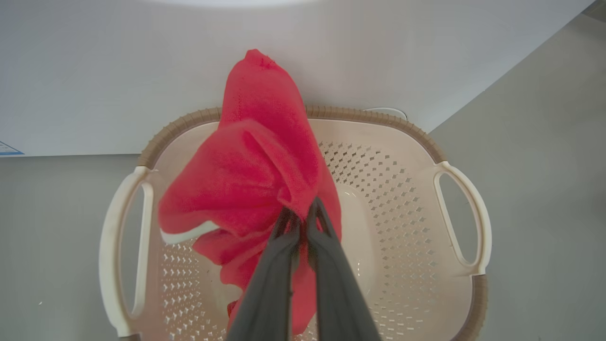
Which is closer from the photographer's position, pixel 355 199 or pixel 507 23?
pixel 507 23

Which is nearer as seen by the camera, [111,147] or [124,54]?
[124,54]

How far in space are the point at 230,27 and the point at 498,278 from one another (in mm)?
559

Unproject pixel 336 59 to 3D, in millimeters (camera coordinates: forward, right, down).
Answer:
(203, 30, -109)

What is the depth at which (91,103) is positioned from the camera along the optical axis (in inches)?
8.31

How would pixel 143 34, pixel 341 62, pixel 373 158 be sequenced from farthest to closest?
1. pixel 373 158
2. pixel 341 62
3. pixel 143 34

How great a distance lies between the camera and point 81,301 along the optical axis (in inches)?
9.93

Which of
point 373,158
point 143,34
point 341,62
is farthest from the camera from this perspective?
point 373,158

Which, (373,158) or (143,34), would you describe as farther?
(373,158)

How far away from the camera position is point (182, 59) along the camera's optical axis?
0.597 ft

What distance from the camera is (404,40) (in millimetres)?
190

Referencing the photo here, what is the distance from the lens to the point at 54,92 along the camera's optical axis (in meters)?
0.191

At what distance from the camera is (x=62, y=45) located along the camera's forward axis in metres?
0.154

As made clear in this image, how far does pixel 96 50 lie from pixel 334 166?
10.71 inches

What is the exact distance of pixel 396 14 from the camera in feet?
0.549

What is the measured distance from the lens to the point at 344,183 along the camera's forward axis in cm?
34.7

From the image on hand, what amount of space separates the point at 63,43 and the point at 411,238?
349 mm

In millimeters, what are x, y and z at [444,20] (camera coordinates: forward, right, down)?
(175, 111, -128)

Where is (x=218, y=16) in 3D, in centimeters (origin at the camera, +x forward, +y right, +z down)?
(15.4, -5.8, -11.4)

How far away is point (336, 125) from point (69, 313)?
37.3 centimetres

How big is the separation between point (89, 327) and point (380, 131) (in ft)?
1.303

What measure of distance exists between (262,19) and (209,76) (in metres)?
0.071

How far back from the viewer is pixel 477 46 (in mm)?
204
